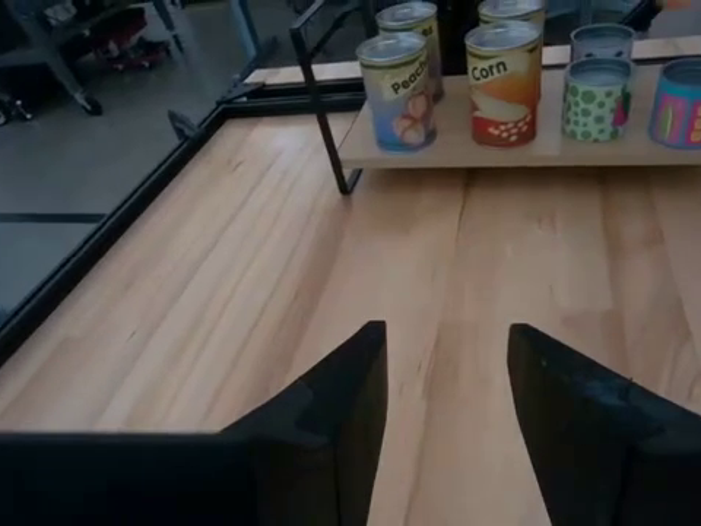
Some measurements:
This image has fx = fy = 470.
Which side edge of the image is the corn can near (x=506, y=84) close to, left or right?
right
Knock the corn can near (x=506, y=84) into the pink-and-blue can near (x=698, y=101): which way does the pink-and-blue can near (x=698, y=101) go on camera, right or left?
right
Imagine arms parked at each side of the frame. Which arm, right or left, would need to stretch more to reach the spotted can near (x=596, y=100)?
left
